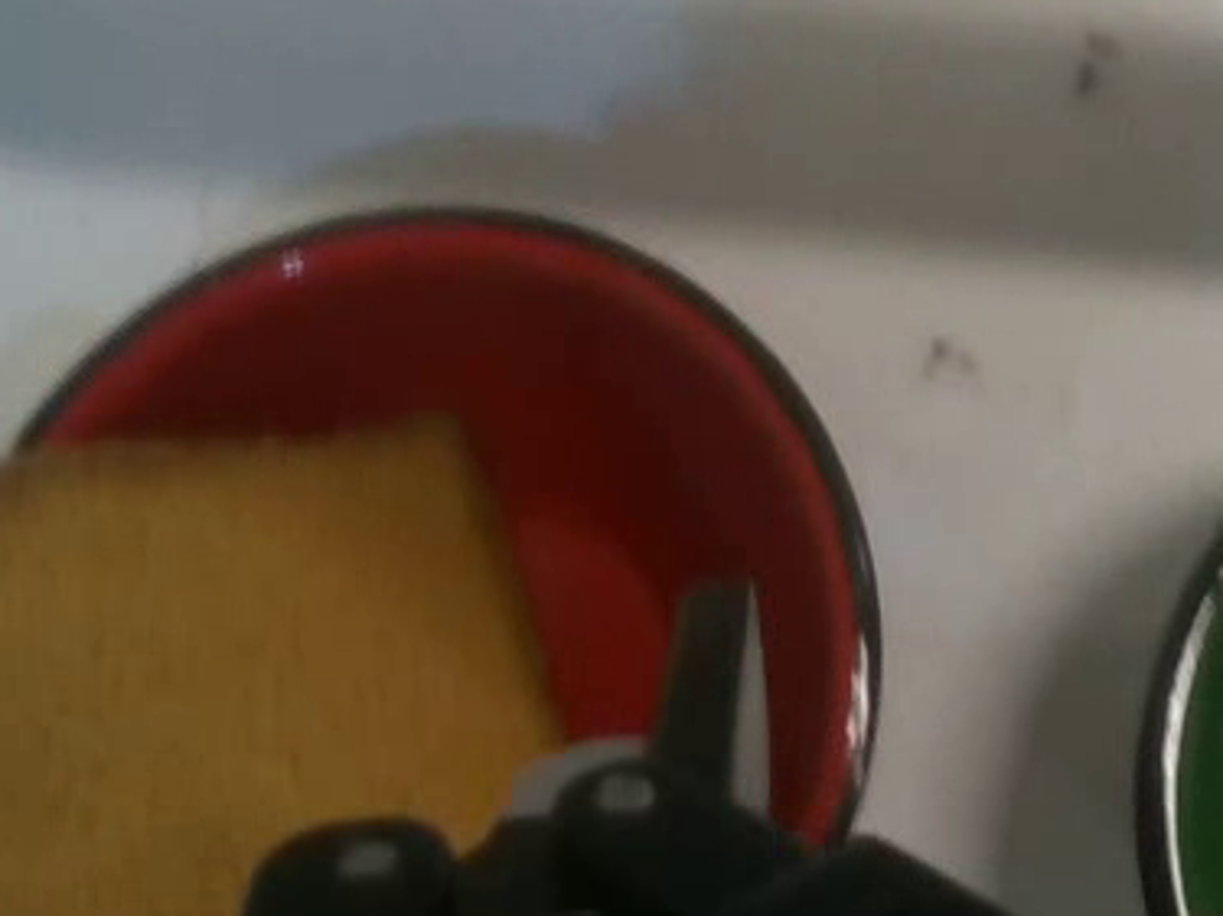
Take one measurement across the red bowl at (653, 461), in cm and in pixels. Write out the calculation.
Real span ≈ 13.2 cm
Opposite edges: (195, 277), (878, 638)
Apparent span = √((878 - 195)² + (638 - 277)²) = 773 px
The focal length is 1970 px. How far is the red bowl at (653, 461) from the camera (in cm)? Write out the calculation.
Depth = focal length × real span / apparent span = 1970 × 13.2 / 773 = 33.6 cm
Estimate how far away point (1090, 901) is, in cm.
36.7
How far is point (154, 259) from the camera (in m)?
0.407
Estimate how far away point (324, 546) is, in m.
0.335
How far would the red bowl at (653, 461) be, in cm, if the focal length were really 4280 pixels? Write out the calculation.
Depth = focal length × real span / apparent span = 4280 × 13.2 / 773 = 73.1 cm
